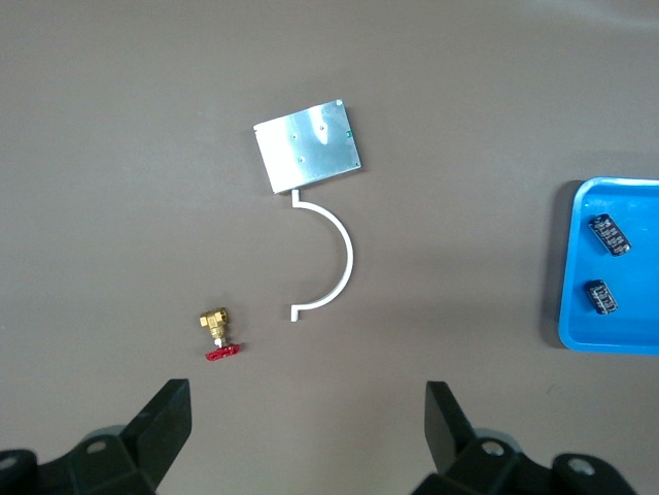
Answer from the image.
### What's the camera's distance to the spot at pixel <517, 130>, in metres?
0.597 m

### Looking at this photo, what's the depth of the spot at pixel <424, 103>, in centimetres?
59.2 cm

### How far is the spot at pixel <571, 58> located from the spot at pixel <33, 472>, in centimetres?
73.1 cm

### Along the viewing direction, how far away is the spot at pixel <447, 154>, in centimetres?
60.1 cm

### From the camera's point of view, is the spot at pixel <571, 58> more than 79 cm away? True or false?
False

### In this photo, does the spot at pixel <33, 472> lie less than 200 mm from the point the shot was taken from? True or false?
True

